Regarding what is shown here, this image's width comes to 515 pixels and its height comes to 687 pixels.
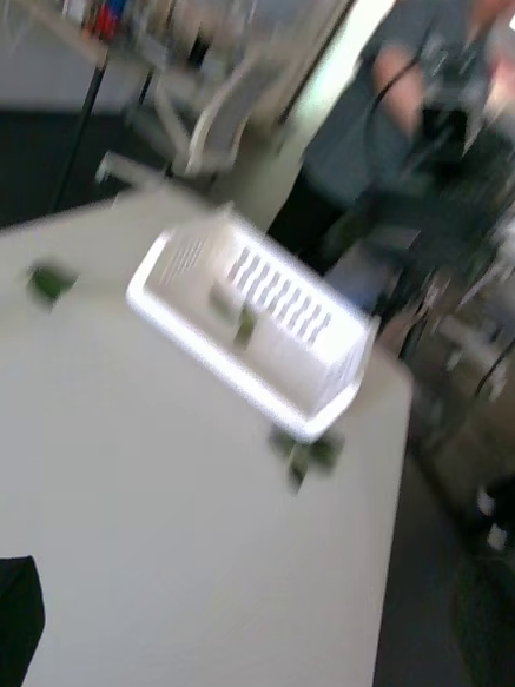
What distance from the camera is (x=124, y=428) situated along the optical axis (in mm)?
556

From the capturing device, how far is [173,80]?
2206 mm

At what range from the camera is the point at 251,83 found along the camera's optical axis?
6.909 ft

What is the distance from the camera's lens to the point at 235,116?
2230 mm

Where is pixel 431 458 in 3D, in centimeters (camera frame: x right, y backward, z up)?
(88.6, -236.0, -58.8)

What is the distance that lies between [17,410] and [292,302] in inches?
21.26

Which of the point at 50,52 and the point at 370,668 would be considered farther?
the point at 50,52

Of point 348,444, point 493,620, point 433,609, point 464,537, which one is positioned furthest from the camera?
point 464,537

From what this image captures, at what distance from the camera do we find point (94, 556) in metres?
0.44

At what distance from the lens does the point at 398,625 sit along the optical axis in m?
1.54

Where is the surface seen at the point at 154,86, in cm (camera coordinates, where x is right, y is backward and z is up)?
(-74.3, -330.9, 186.8)

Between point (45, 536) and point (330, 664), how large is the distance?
1.070ft

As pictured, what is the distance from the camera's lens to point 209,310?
816 mm

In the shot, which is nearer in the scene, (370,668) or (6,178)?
(370,668)

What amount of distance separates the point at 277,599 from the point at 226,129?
2.20 meters

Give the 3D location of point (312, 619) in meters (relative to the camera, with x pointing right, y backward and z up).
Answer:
(0.062, -0.516, -0.309)

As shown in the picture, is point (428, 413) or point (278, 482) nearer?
point (278, 482)

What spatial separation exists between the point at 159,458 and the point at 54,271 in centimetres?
30.4

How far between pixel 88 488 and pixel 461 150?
0.47 metres

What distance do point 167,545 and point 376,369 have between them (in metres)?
0.66

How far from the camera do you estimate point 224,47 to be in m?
2.62

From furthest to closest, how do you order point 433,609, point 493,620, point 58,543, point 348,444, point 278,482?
point 433,609, point 348,444, point 278,482, point 58,543, point 493,620

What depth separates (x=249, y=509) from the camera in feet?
1.88
